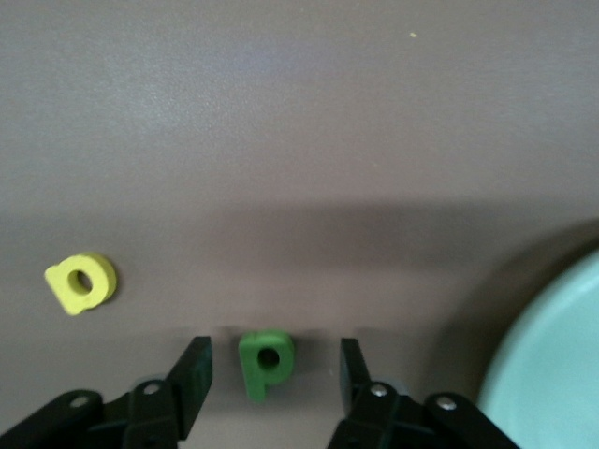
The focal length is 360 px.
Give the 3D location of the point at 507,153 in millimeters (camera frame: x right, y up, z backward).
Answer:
(89, 31, -155)

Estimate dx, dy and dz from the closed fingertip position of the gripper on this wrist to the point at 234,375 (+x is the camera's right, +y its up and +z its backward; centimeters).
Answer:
(-2.1, -1.2, -0.9)

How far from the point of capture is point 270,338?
163mm

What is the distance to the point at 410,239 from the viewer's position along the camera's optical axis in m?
0.161

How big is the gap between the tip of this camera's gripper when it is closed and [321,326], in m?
0.024

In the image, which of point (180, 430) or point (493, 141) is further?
point (493, 141)

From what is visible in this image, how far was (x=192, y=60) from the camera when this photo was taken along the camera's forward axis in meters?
0.150

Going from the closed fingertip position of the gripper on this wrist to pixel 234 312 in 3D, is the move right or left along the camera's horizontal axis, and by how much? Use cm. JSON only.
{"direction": "left", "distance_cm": 2.0}

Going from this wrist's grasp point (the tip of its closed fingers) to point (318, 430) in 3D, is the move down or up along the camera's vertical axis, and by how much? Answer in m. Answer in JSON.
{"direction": "down", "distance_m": 0.041}

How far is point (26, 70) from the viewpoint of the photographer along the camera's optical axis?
15.1 centimetres

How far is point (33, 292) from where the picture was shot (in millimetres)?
167

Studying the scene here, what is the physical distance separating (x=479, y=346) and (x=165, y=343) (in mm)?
148

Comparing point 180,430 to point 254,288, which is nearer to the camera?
point 180,430

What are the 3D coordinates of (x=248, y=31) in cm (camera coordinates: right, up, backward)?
(-2.2, 8.0, -14.8)

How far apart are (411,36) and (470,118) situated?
0.042 metres

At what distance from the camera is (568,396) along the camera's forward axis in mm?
165

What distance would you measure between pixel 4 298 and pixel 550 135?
0.256 meters

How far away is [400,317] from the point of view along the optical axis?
0.167 metres

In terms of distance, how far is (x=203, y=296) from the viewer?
0.546ft

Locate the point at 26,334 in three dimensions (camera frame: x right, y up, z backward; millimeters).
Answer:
(-130, -51, -170)

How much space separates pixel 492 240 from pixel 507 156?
0.122ft

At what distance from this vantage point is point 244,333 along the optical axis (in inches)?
6.65

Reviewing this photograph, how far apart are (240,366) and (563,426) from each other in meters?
0.154

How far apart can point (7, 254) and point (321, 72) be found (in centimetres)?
16.3
